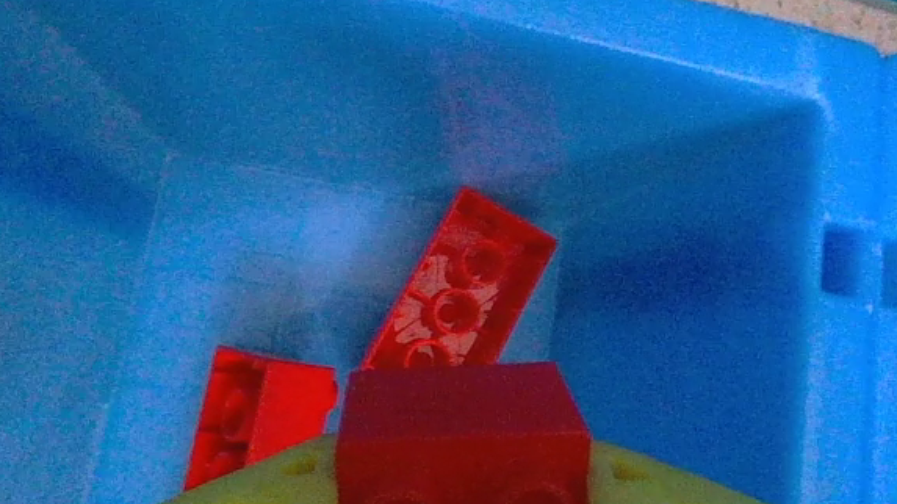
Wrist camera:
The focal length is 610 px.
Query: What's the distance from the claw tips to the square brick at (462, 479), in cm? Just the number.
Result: 1.9
